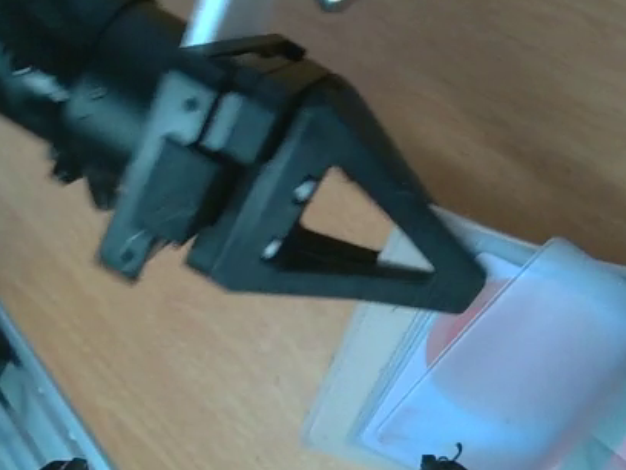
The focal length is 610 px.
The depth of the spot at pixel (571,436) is 21 cm.
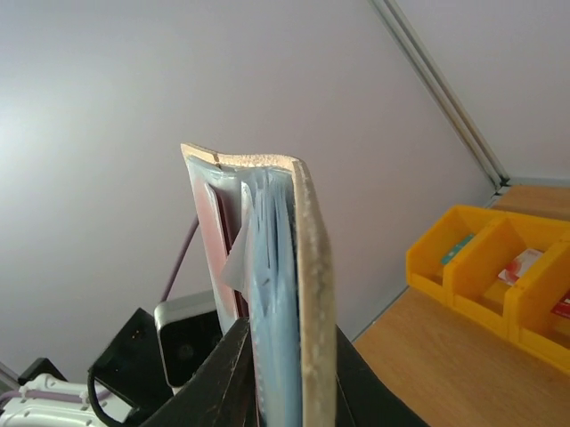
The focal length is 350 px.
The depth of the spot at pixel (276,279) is 7 cm.
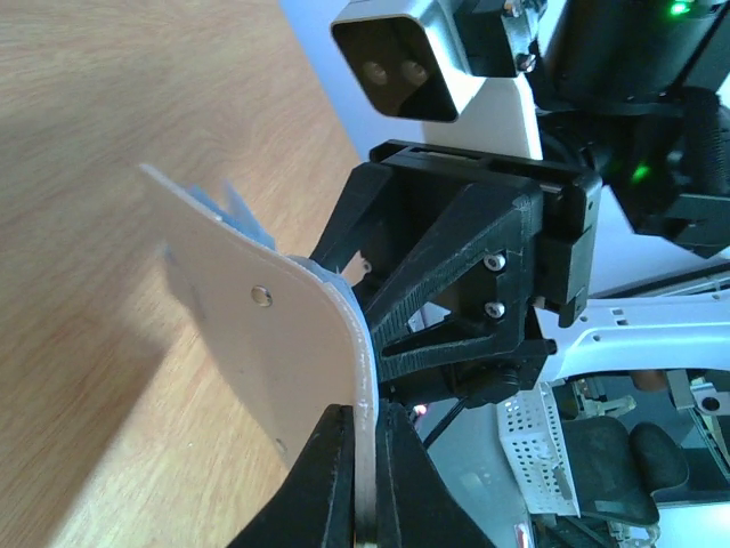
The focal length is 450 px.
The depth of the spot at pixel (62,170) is 21 cm.
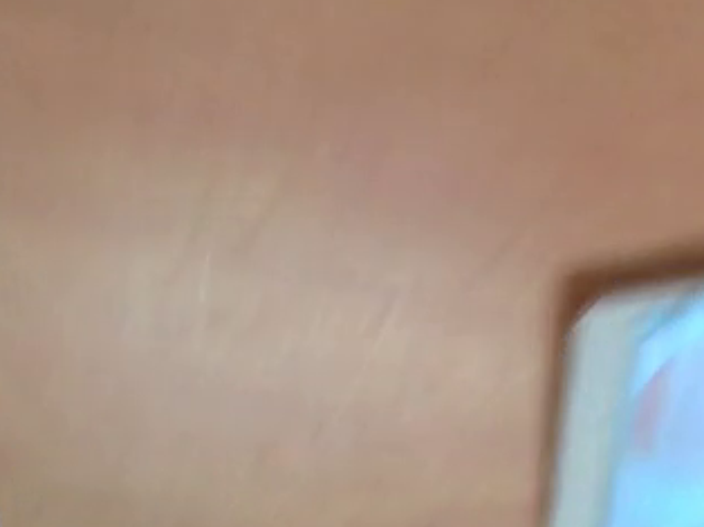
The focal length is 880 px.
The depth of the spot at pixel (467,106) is 18 cm.
